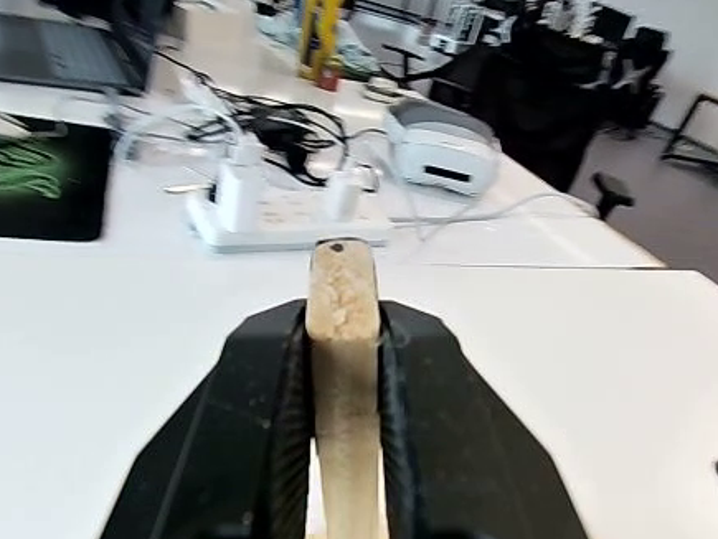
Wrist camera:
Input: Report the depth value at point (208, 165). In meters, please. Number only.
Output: 0.644
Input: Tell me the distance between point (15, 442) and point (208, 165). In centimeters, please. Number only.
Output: 43.4
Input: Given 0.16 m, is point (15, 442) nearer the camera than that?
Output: No.
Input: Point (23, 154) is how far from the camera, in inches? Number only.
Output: 21.5
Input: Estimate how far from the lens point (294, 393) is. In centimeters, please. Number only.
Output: 7.1
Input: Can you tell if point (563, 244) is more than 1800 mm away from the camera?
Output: No.
